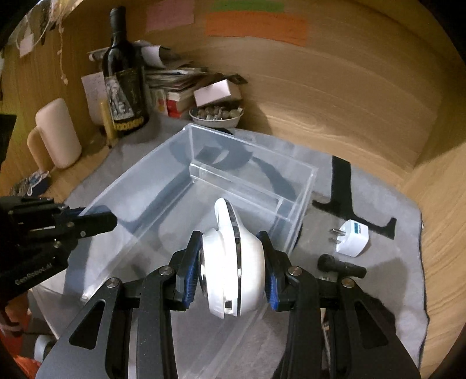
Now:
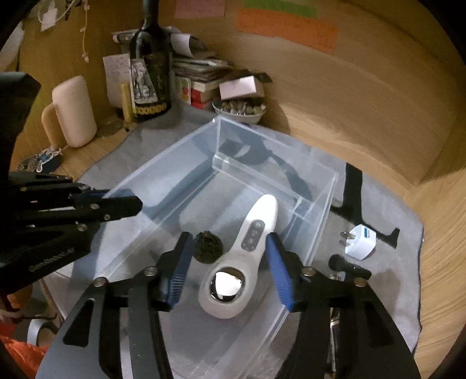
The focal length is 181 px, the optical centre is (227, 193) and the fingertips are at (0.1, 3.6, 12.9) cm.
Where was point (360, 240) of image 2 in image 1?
[350, 237]
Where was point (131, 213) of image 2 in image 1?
[106, 229]
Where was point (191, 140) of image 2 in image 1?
[166, 151]
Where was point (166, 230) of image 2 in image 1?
[146, 243]
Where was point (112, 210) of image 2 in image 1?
[88, 227]
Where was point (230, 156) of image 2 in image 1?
[207, 163]
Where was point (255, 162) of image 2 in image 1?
[234, 166]
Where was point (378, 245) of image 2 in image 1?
[373, 239]
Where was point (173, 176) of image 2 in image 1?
[152, 188]
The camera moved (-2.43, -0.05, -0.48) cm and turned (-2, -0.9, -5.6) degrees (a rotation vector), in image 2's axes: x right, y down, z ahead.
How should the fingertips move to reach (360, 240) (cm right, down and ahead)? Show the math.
In image 1: (350, 237)
Lens distortion: too large to triangulate
Depth ~ 16.9 cm
Right of the camera ~ 16.0 cm
Down from the camera ~ 5.7 cm
From the fingertips = (right, down, depth) - fingertips = (16.0, 5.7, 16.9) - (0.1, 3.6, 12.9) = (15.9, 2.1, 4.0) cm
Would closing now pinch that exact spot? no
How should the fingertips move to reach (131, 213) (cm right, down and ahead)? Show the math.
In image 1: (106, 229)
Lens distortion: too large to triangulate
Depth ~ 13.9 cm
Right of the camera ~ -8.3 cm
Down from the camera ~ 1.7 cm
From the fingertips = (right, down, depth) - fingertips = (-8.3, 1.7, 13.9) - (0.1, 3.6, 12.9) = (-8.4, -1.9, 1.0) cm
Would closing now pinch that exact spot? no
